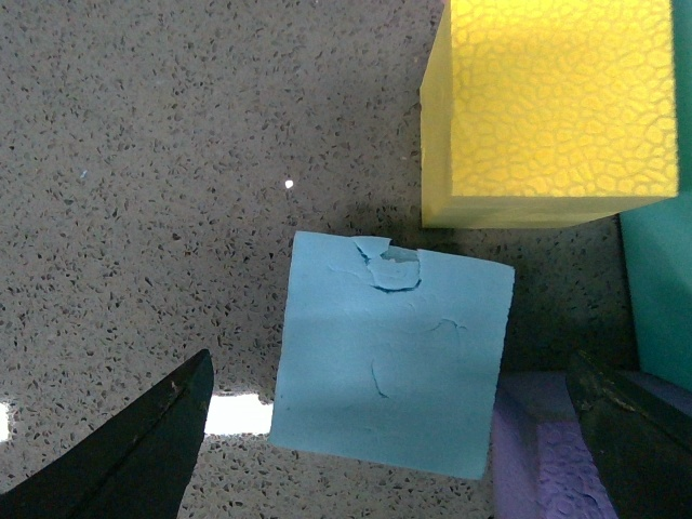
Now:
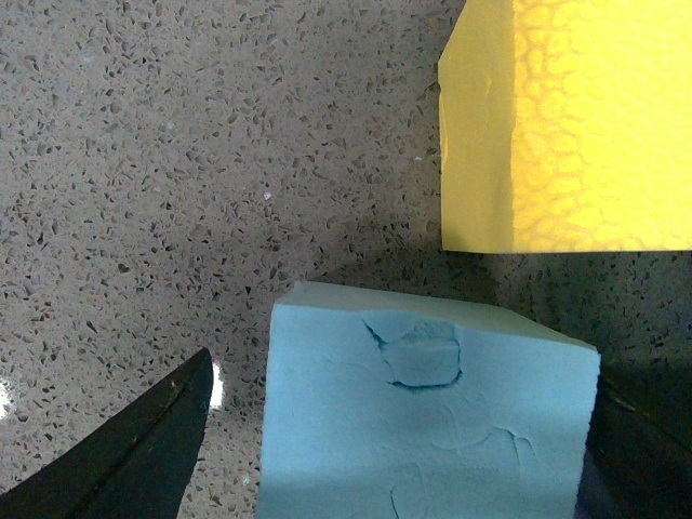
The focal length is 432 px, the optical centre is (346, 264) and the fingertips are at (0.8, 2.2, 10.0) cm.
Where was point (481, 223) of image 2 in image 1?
[438, 188]
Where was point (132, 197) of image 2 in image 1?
[186, 183]
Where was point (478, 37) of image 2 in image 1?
[438, 65]
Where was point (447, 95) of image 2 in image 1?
[424, 110]
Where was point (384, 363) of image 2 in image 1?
[368, 272]
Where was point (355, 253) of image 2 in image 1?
[354, 229]
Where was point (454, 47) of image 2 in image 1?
[428, 74]
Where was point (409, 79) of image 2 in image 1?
[398, 100]
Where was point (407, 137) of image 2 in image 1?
[396, 142]
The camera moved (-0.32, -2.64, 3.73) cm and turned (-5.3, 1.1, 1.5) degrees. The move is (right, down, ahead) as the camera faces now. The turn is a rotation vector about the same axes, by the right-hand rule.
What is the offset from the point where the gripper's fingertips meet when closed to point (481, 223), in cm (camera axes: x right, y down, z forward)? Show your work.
Same point in image 1: (438, 188)
Lens distortion: small
Without the rotation = (438, 188) rotated by (5.3, -1.1, -1.5) degrees = (429, 144)
Parallax in y = 144 − 223 = -79 px
Pixels from centre = 144 − 264 = -120 px
Depth = (focal length × move down − pixels from centre × move ahead) ÷ parallax = (432 × (-2.64) − (-120) × 3.73) ÷ (-79) = (-1140.48 − (-447.6)) ÷ (-79) = -692.88 ÷ (-79) = 8.8 cm
Right of the camera = (x − centre x) × depth ÷ focal length = (481 − 346) × 8.8 ÷ 432 = 2.8 cm
Down from the camera = (y − centre y) × depth ÷ focal length = (223 − 264) × 8.8 ÷ 432 = -0.8 cm
Offset = (right, down, depth) − fingertips = (2.8, -0.8, 8.8) − (0.8, 2.2, 10.0) = (2.0, -3.0, -1.2) cm
If I closed now, would that point be between the fingertips? no
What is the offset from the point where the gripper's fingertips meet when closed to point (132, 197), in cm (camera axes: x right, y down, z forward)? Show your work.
Same point in image 1: (186, 183)
Lens distortion: small
Without the rotation = (186, 183) rotated by (5.3, -1.1, -1.5) degrees = (170, 145)
Parallax in y = 145 − 197 = -52 px
Pixels from centre = 145 − 264 = -119 px
Depth = (focal length × move down − pixels from centre × move ahead) ÷ parallax = (432 × (-2.64) − (-119) × 3.73) ÷ (-52) = (-1140.48 − (-443.87)) ÷ (-52) = -696.61 ÷ (-52) = 13.4 cm
Right of the camera = (x − centre x) × depth ÷ focal length = (132 − 346) × 13.4 ÷ 432 = -6.6 cm
Down from the camera = (y − centre y) × depth ÷ focal length = (197 − 264) × 13.4 ÷ 432 = -2.1 cm
Offset = (right, down, depth) − fingertips = (-6.6, -2.1, 13.4) − (0.8, 2.2, 10.0) = (-7.4, -4.3, 3.4) cm
If I closed now, would that point be between the fingertips? no
